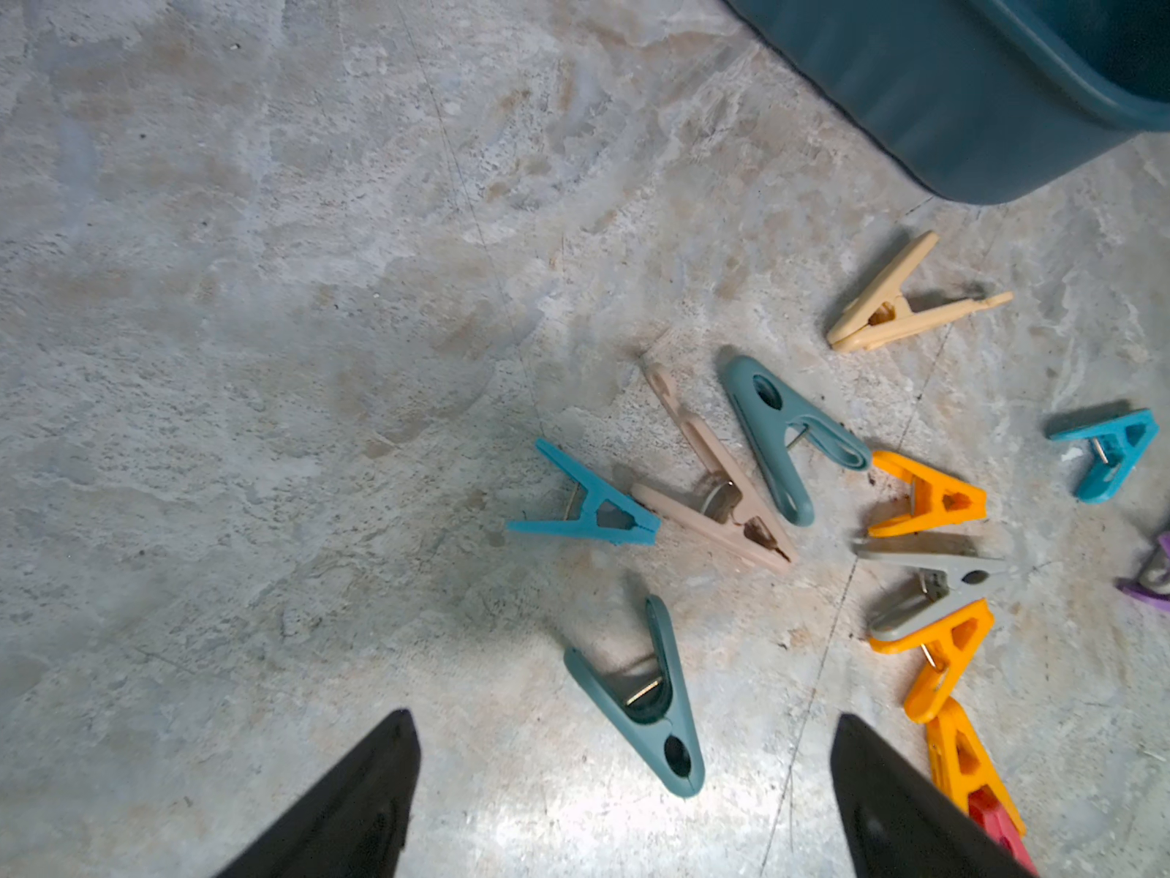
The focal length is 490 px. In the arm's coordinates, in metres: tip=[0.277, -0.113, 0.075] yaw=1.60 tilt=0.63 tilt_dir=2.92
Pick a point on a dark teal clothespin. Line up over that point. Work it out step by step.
Dark teal clothespin: at (644, 698)
Spot straight below the gripper: (588, 641)
Gap right in the image ≈ 0.018 m
Gap up in the image ≈ -0.018 m
Image right, in the arm's axes = (cos(yaw), sin(yaw)) = (cos(1.60), sin(1.60)) = (-0.029, 1.000)
Image up, in the arm's axes = (-sin(yaw), cos(yaw)) = (-1.000, -0.029)
Move = gap right * image right + gap up * image up = 0.018 * (-0.029, 1.000) + (-0.018) * (-1.000, -0.029) = (0.017, 0.019) m
New position = tip + move = (0.277, -0.113) + (0.017, 0.019) = (0.294, -0.094) m
Distance to move = sqrt(0.017^2 + 0.019^2) = 0.025 m
Lined up before the move (within 0.02 m)? 0.025 >= 0.02, so no
